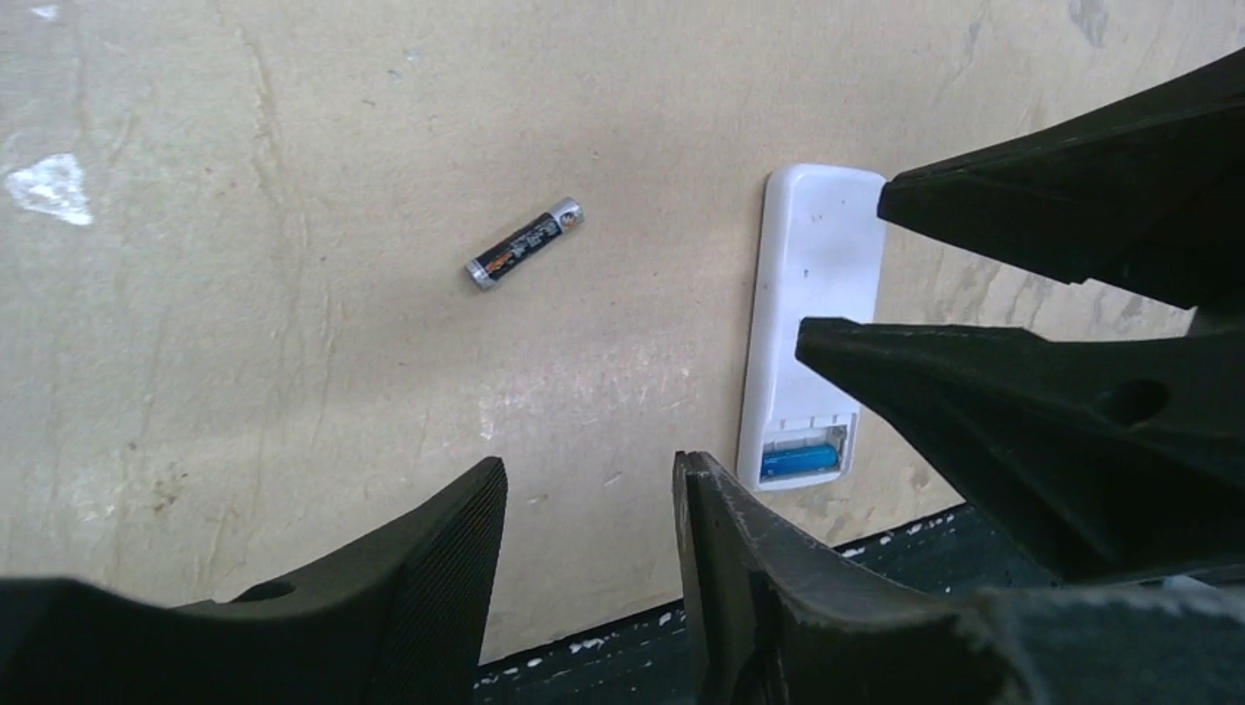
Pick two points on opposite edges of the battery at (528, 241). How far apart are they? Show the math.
Actual size ≈ 4.2 cm
Opposite edges: (473, 279), (580, 207)
Size in pixels = √((580 − 473)² + (279 − 207)²) = 129 px
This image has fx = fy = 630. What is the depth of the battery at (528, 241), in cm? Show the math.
Depth = focal length × actual size ÷ size in pixels = 630 × 4.2 ÷ 129 = 20.5 cm
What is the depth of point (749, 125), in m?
0.24
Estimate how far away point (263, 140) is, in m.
0.17
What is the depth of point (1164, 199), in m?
0.13
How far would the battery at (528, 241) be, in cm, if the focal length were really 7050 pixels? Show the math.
Depth = focal length × actual size ÷ size in pixels = 7050 × 4.2 ÷ 129 = 229.5 cm
